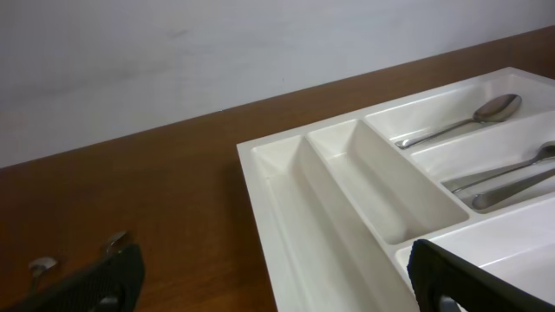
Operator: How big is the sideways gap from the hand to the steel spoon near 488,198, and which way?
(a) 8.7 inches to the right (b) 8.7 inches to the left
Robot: a
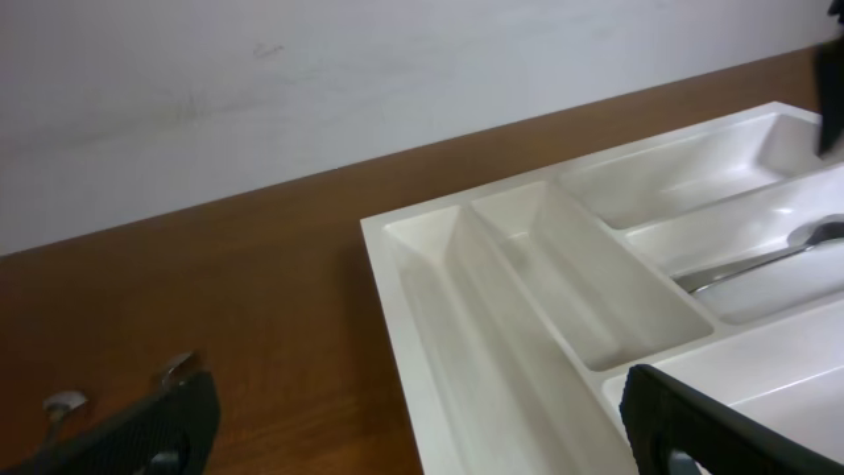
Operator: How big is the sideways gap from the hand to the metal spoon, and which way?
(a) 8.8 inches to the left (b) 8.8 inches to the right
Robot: b
